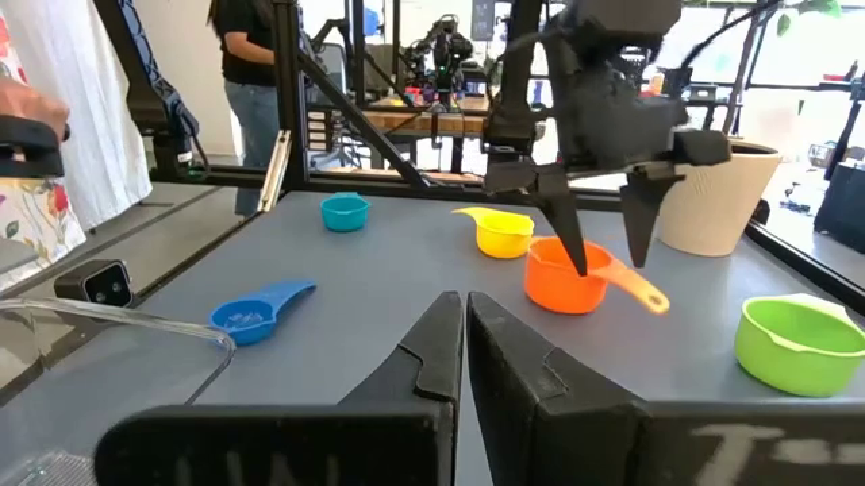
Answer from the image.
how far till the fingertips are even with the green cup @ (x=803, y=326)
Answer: In the gripper's forward direction, the gap from the tips to the green cup @ (x=803, y=326) measures 22.8 centimeters.
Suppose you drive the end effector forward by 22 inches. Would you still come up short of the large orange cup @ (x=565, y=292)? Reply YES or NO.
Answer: NO.
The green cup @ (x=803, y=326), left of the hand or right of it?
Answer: To line up with the green cup @ (x=803, y=326), the gripper must shift right.
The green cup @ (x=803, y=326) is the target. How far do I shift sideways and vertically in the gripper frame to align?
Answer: In the gripper's own frame, pointing the fingers straight at the green cup @ (x=803, y=326) calls for a shift of 30.0 centimeters to the right and 13.4 centimeters down.
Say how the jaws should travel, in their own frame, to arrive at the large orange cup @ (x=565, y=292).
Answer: Using the gripper's own axes, the move from the fingertips to the large orange cup @ (x=565, y=292) is 11.5 centimeters to the right, 13.1 centimeters down and 28.8 centimeters forward.
